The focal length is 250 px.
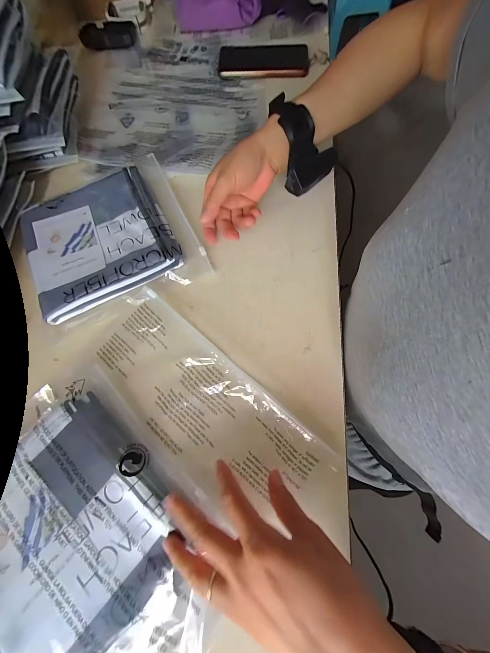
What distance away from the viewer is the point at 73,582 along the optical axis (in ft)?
0.715

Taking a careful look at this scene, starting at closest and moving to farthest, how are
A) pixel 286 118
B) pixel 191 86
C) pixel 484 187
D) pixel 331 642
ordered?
1. pixel 331 642
2. pixel 484 187
3. pixel 286 118
4. pixel 191 86

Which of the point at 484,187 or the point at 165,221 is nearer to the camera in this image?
the point at 484,187

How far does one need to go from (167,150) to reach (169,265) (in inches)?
8.78

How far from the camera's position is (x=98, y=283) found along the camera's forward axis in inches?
12.27

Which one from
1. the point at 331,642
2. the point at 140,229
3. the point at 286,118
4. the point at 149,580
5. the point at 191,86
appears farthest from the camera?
the point at 191,86

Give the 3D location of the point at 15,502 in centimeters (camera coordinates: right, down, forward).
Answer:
(-21.5, 16.6, 23.7)

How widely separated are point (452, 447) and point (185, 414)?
0.733 ft

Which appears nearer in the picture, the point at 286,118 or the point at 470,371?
the point at 470,371

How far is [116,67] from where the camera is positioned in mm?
500

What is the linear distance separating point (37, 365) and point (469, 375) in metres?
0.427

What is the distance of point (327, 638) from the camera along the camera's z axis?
0.456 feet

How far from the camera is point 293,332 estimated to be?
305 millimetres

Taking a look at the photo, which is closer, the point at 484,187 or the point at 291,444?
the point at 484,187

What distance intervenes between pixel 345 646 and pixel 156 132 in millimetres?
622

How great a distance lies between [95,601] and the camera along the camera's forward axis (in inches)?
8.39

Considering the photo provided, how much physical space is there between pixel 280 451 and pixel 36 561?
235mm

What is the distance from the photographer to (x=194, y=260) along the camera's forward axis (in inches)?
13.73

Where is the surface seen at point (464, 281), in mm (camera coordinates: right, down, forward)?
(133, -27, 153)

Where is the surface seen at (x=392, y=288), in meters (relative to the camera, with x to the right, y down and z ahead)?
(0.120, -0.031, 0.205)

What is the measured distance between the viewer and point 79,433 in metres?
0.258

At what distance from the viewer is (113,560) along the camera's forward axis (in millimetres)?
222

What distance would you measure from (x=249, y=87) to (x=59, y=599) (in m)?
0.733
